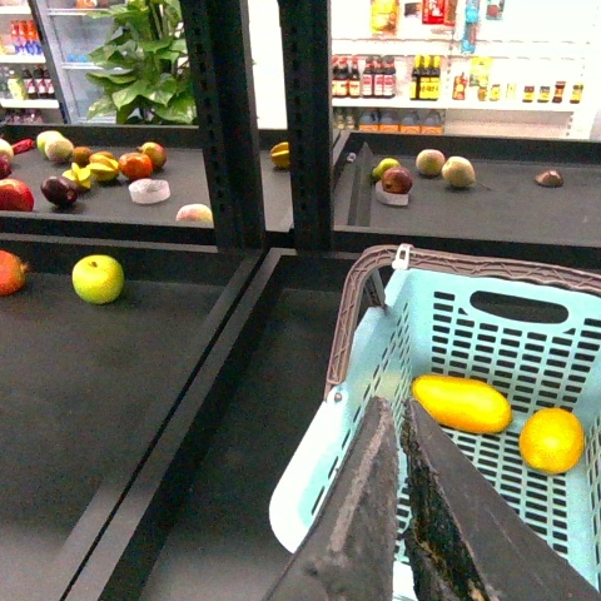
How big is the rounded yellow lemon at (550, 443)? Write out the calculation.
Physical size ≈ 7.3 cm
Edge pixels: (542, 471), (562, 409)
Size in the image = sqrt((562 - 542)^2 + (471 - 409)^2) = 65 px
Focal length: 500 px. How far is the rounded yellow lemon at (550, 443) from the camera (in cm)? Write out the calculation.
Distance from the camera = focal length * physical size / size in the image = 500 * 7.3 / 65 = 56.2 cm
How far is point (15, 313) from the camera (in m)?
0.845
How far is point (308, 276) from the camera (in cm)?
90.3
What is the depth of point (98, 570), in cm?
42.1
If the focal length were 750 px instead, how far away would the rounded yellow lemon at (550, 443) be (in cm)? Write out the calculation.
Distance from the camera = focal length * physical size / size in the image = 750 * 7.3 / 65 = 84.2 cm
